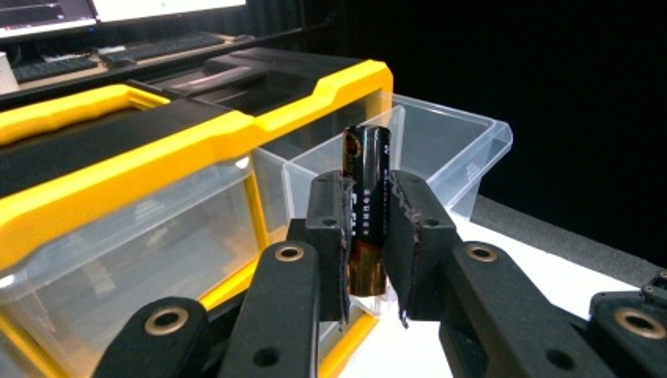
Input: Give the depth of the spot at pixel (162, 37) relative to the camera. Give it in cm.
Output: 147 centimeters
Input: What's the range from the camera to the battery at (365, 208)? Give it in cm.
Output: 10 centimeters
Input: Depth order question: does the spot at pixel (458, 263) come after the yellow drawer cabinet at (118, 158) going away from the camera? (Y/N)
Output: N
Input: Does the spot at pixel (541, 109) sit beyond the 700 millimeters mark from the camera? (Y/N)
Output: Y
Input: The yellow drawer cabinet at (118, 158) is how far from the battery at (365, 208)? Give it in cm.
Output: 11 centimeters
